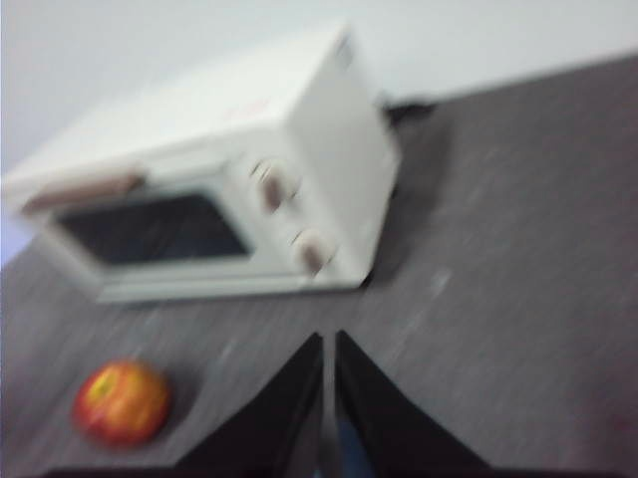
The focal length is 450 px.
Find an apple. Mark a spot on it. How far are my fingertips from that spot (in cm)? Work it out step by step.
Where the fingertips would meet: pixel (330, 345), depth ≈ 12.3 cm
Apple: pixel (122, 400), depth ≈ 36.9 cm
Ahead = object depth − fingertip depth = 36.9 − 12.3 = 24.6 cm
Right of the fingertips ≈ -16.8 cm
Down from the fingertips ≈ 10.4 cm
Total distance = √(ahead² + right² + down²) = √(24.6² + (-16.8)² + 10.4²) = 31.6 cm
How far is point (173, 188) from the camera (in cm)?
38.4
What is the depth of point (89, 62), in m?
0.788
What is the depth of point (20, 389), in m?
0.522
